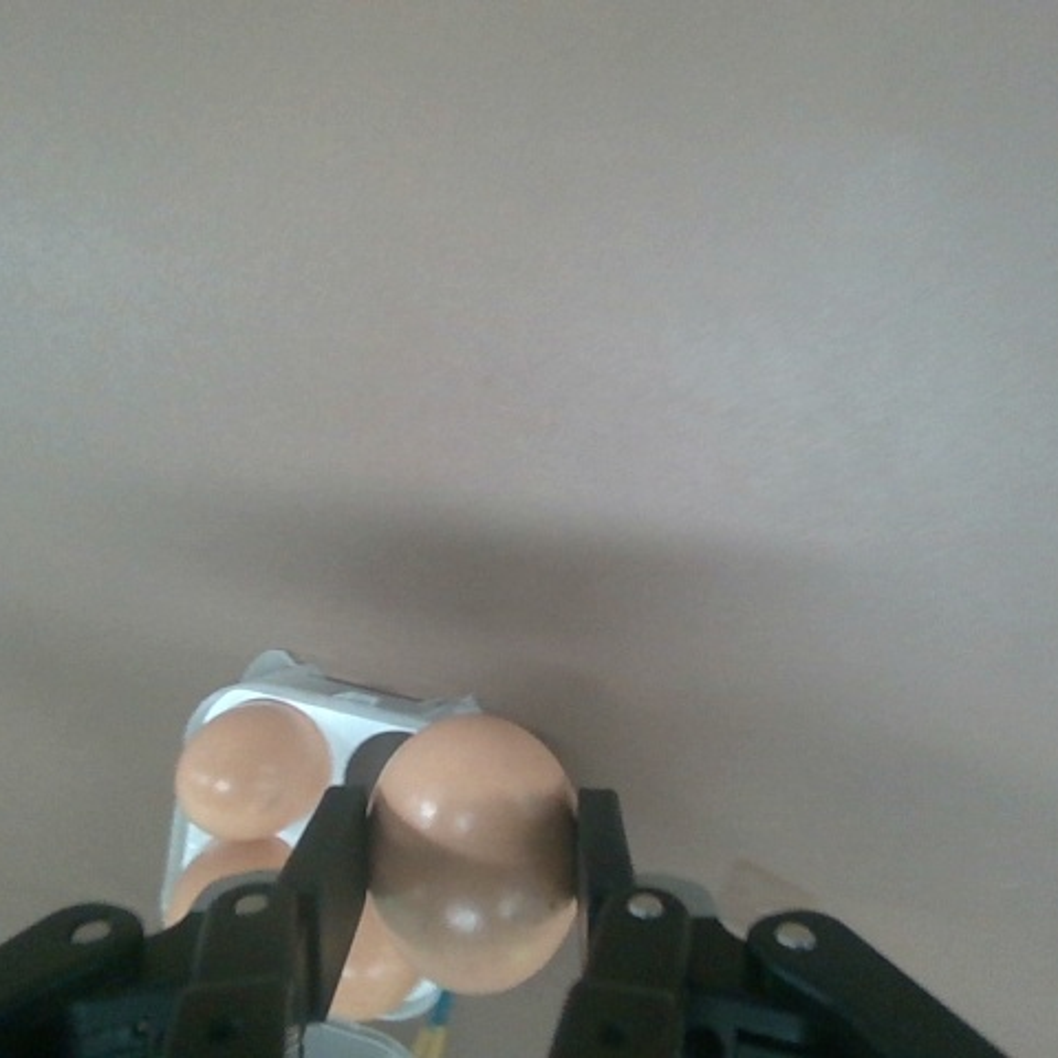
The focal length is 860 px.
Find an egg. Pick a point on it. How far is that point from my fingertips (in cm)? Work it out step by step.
Where the fingertips would meet: at (476, 843), depth ≈ 16.4 cm
Egg: at (254, 770), depth ≈ 26.0 cm
Forward = object depth - fingertip depth = 26.0 - 16.4 = 9.6 cm
Right of the fingertips ≈ -7.4 cm
Down from the fingertips ≈ 1.3 cm
Distance = √(forward² + right² + down²) = √(9.6² + (-7.4)² + 1.3²) = 12.2 cm
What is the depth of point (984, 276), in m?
0.27
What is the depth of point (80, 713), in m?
0.33
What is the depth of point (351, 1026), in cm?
30.4
